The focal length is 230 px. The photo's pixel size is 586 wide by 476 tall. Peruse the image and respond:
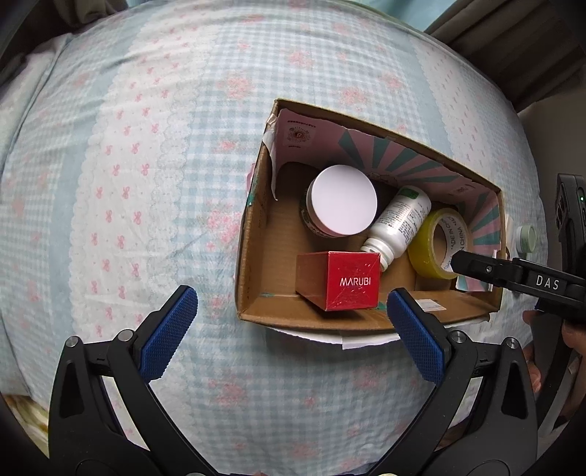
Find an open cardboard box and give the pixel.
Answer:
[253,234]

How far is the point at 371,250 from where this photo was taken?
23.2 centimetres

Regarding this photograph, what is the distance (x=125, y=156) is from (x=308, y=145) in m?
0.24

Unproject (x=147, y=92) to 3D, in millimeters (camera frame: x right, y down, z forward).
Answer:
(-220, -199, 243)

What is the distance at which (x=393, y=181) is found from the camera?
26.1 cm

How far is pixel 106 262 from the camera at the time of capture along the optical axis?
0.669ft

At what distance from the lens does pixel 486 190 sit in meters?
0.22

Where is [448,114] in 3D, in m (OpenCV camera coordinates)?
(0.317, -0.226, 0.342)

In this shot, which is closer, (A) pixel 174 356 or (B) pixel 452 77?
(A) pixel 174 356

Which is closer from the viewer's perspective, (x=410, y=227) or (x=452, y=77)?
(x=410, y=227)

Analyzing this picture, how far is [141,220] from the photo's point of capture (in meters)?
0.22

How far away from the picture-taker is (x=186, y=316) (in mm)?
98

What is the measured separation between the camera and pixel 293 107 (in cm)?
17.3

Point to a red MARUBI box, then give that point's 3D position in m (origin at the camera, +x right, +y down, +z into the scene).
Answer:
(352, 280), at (0.040, 0.039, 0.148)

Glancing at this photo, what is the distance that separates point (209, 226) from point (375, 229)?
0.602 ft

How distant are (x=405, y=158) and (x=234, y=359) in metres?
0.29

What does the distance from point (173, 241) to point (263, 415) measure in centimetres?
24.3

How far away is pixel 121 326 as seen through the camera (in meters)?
0.20

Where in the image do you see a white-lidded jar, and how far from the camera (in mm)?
[342, 205], 207 mm

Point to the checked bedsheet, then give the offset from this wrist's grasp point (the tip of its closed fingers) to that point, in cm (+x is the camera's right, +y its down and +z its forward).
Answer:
[147, 165], offset (-18.2, -10.8, 10.1)

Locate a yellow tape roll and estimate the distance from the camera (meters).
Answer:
[427,242], 0.237 meters
